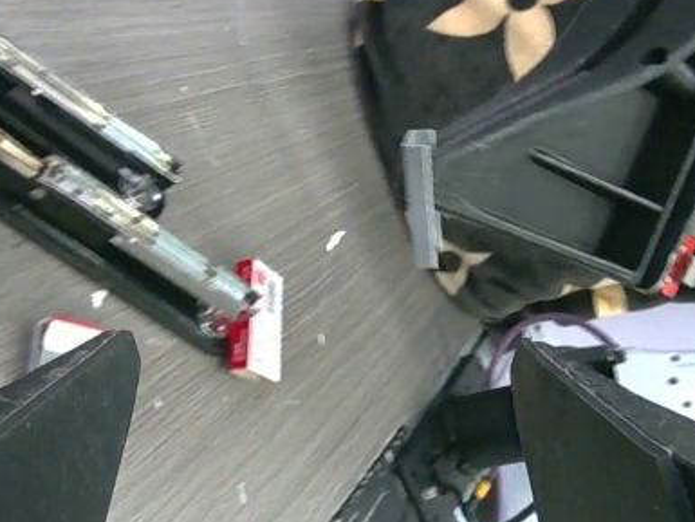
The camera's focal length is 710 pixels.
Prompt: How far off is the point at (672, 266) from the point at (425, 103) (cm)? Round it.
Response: about 44 cm

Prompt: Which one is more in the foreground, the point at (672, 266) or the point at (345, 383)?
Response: the point at (672, 266)

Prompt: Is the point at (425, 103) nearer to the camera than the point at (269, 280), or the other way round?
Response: the point at (269, 280)

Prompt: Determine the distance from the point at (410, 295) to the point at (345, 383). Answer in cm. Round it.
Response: about 15 cm

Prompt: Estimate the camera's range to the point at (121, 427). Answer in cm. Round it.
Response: about 14 cm

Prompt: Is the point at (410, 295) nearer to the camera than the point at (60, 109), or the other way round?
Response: the point at (60, 109)

